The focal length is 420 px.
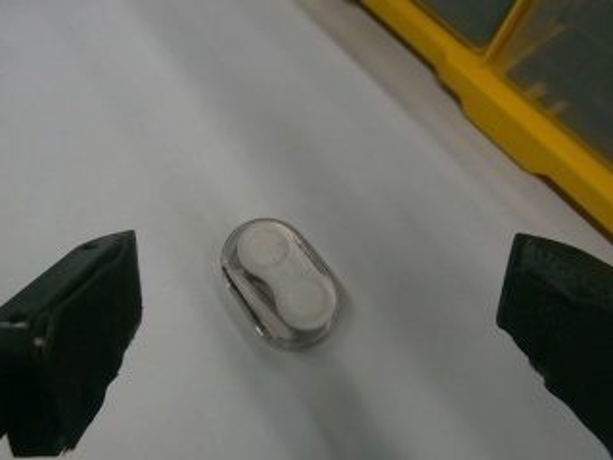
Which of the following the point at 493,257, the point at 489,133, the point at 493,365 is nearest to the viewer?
the point at 493,365

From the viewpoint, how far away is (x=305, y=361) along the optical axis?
19.2 cm

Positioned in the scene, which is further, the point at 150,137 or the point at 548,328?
the point at 150,137

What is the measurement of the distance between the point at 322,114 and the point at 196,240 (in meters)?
0.106

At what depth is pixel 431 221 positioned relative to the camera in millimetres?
225

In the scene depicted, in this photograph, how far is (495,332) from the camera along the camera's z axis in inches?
8.01

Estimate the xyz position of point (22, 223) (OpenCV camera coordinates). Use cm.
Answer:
(-14.9, -0.4, 20.7)

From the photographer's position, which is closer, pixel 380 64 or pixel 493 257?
pixel 493 257

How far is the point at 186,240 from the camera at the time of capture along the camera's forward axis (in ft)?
0.691

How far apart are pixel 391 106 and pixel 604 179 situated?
11.4 centimetres

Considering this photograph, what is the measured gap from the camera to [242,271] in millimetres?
188

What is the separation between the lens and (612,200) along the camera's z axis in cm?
21.0

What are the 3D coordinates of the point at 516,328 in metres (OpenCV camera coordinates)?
(0.043, 0.020, 0.088)

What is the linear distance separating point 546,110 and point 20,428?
0.252 meters

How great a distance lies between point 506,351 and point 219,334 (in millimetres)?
134

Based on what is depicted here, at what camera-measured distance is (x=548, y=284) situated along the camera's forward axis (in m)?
0.080

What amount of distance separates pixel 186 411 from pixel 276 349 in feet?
0.156

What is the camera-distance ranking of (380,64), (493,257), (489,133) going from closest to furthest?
(493,257) < (489,133) < (380,64)

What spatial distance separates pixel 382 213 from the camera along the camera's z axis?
22.5 cm

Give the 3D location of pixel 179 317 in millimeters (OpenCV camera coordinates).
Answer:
(-61, 42, 195)

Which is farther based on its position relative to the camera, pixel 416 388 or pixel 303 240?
pixel 303 240

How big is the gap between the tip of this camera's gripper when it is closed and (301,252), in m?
0.080

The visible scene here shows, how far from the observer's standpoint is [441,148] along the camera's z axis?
0.802ft

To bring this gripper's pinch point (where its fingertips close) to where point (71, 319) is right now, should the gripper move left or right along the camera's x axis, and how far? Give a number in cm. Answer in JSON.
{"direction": "left", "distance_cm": 3.8}

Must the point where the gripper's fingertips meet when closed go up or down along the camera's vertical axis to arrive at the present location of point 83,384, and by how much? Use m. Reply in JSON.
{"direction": "down", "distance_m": 0.019}

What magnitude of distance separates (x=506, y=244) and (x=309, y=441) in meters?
0.139

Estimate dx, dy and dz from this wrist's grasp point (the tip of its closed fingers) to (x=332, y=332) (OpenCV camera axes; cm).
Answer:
(1.1, 4.2, 8.5)
